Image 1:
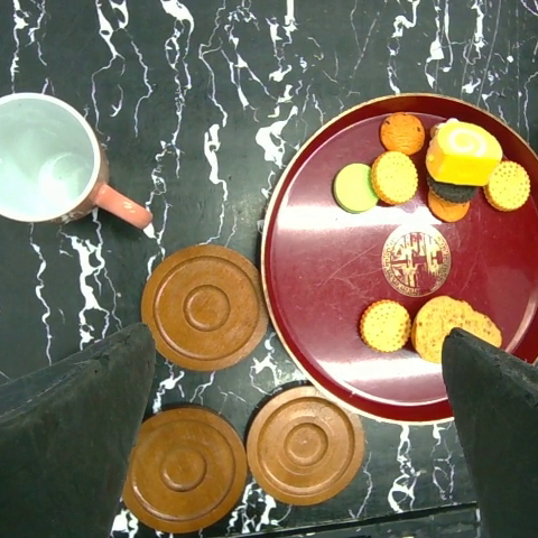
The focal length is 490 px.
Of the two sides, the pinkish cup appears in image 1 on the left.
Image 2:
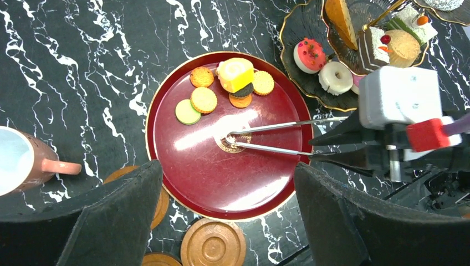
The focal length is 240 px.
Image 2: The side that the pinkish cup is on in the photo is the left.
